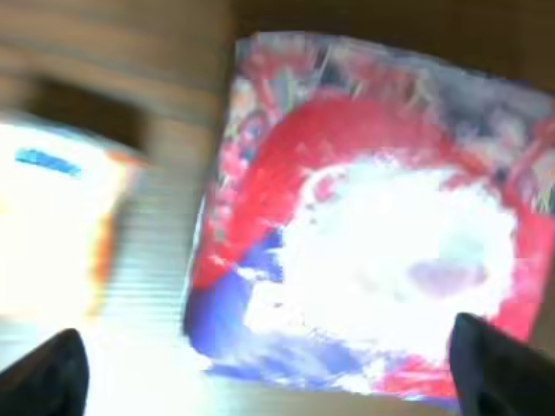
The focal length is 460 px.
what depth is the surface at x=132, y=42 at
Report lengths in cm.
18.0 cm
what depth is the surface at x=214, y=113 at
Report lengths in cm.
19.3 cm
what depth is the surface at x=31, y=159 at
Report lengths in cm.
15.5 cm
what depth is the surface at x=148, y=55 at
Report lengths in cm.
18.3 cm
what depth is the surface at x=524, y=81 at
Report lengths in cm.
21.7 cm
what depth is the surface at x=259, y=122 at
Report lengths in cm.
14.0 cm
